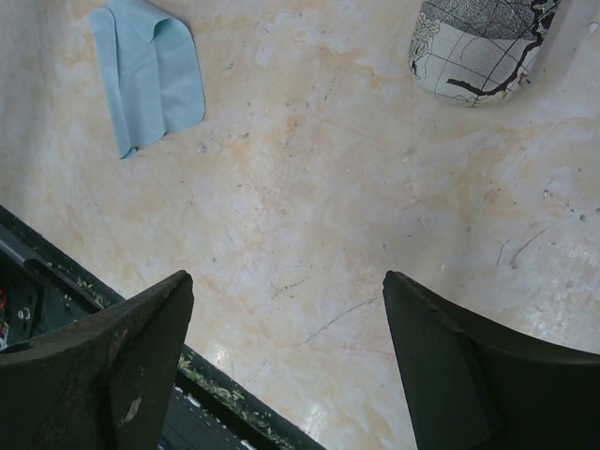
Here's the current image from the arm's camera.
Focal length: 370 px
Camera-to-point x=385, y=290 range?
about 14.9 cm

From this vantage point, how far off is point x=240, y=44?
about 26.9 cm

How far is point x=382, y=248 from me, looking through this camera?
about 23.6 cm

More than 3.5 cm between the camera and point x=79, y=414?
yes

the depth at point x=73, y=121?
about 36.1 cm

How far off is point x=367, y=319 from whoever took this picture?
about 24.5 cm

I need the actual distance from point x=73, y=121 to point x=382, y=248, not the on-screen one.
about 32.8 cm

